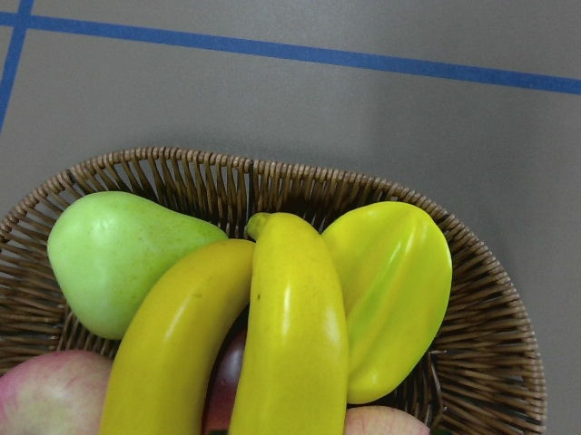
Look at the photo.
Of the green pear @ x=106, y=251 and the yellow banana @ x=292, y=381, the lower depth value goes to the yellow banana.
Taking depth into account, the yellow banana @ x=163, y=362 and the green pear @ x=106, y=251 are 2.4 inches apart.
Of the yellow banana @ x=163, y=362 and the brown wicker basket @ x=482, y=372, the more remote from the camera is the brown wicker basket.
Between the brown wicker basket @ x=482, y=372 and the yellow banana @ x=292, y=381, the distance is 5.2 inches.
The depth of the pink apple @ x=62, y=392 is 7.3 inches.
